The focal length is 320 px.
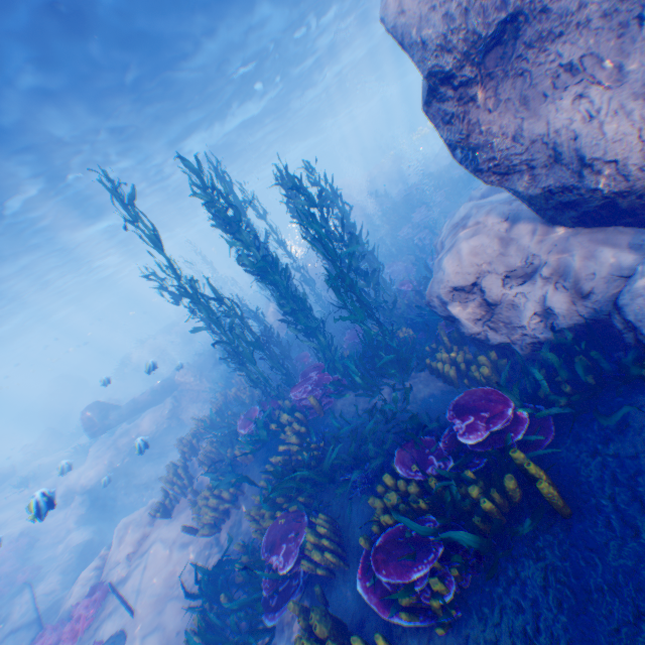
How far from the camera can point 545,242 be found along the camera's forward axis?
557cm

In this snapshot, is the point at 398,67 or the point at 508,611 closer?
the point at 508,611

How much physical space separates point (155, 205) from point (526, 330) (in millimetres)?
31298

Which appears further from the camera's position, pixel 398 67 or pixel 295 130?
pixel 398 67

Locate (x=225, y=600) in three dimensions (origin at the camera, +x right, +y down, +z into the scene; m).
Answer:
(-1.95, 5.56, 6.45)

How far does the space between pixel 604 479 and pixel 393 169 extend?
34095mm

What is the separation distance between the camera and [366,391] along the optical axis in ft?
26.1

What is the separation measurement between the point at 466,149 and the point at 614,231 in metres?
2.64

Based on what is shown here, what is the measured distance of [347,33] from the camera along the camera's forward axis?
2175 cm

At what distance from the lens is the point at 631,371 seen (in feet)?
13.3

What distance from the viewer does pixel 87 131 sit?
13.3 meters

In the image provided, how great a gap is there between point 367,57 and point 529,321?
34.8 meters

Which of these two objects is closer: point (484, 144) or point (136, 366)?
point (484, 144)

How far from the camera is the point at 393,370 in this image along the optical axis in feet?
25.6

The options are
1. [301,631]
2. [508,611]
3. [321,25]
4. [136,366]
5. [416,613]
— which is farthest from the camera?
[136,366]

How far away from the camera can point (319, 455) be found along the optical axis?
7.19 meters

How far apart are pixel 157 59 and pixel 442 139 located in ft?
41.3

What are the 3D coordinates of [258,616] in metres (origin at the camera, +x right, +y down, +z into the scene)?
(-1.20, 5.52, 6.06)

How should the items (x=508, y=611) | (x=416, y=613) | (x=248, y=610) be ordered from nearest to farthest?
(x=508, y=611) < (x=416, y=613) < (x=248, y=610)

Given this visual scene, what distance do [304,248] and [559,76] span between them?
115ft

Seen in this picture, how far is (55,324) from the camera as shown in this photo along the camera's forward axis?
51844 millimetres

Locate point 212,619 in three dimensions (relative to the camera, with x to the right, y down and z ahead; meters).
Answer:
(-2.15, 5.79, 6.29)

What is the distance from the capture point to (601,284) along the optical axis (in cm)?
475
